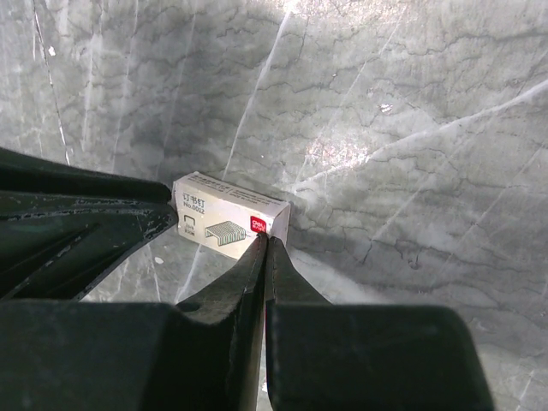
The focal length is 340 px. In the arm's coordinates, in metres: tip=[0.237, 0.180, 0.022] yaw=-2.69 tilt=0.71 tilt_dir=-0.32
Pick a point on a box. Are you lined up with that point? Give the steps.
Box: at (223, 216)
Where the gripper would land if it went straight down: (282, 234)
Error right in the image ≈ -0.022 m
Error up in the image ≈ 0.010 m
Image right, in the arm's axes = (cos(yaw), sin(yaw)) = (cos(-2.69), sin(-2.69)) = (-0.900, -0.436)
Image up, in the arm's axes = (-sin(yaw), cos(yaw)) = (0.436, -0.900)
Move = error right × image right + error up × image up = -0.022 × (-0.900, -0.436) + 0.010 × (0.436, -0.900) = (0.024, 0.001) m
New position = tip + move = (0.237, 0.180) + (0.024, 0.001) = (0.261, 0.181) m
Length of the move = √(0.024² + 0.001²) = 0.024 m
Lined up (within 0.02 m)? 0.024 ≥ 0.02, so no
